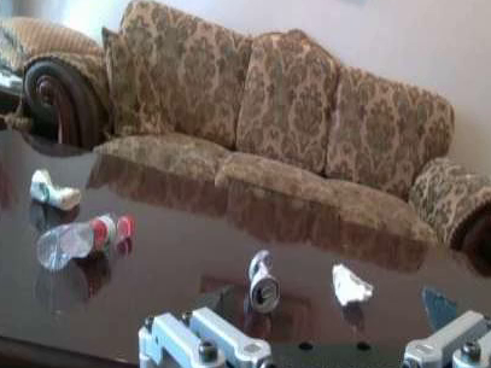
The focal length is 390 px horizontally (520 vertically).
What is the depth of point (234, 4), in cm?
254.8
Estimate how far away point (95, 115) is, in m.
1.730
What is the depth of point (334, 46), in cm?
262.1
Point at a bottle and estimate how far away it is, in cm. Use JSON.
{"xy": [66, 241], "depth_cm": 68.0}
